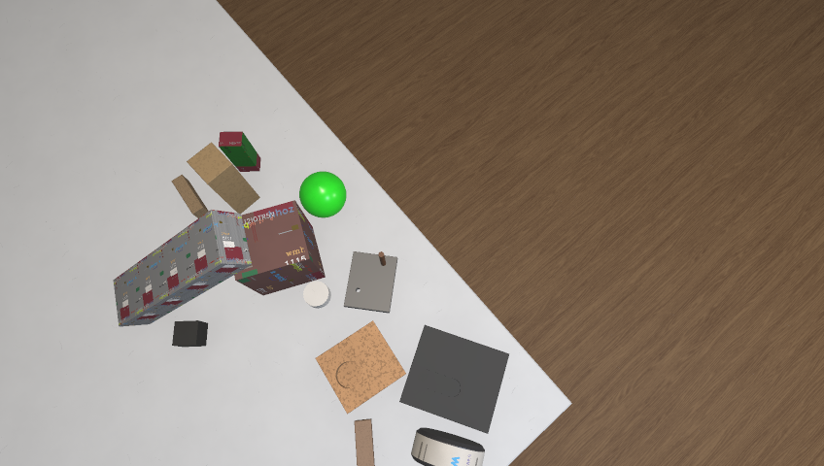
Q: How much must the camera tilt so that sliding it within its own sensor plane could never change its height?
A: approx. 17 deg
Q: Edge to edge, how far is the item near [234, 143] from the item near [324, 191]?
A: approx. 3.3 inches
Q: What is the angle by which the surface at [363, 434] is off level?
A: approx. 0 deg
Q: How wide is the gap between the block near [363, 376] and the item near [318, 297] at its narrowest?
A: approx. 2.3 inches
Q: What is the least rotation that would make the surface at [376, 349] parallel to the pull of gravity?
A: approx. 90 deg
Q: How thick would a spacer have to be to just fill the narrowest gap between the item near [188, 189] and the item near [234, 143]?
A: approx. 2.7 inches
